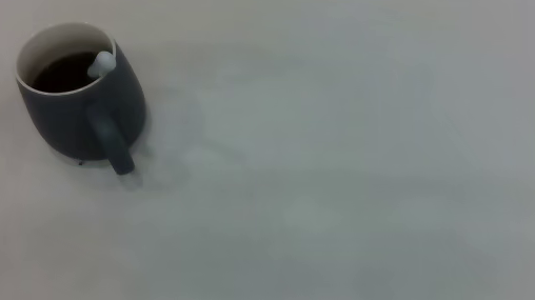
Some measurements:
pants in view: no
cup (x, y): [74, 101]
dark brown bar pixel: not found
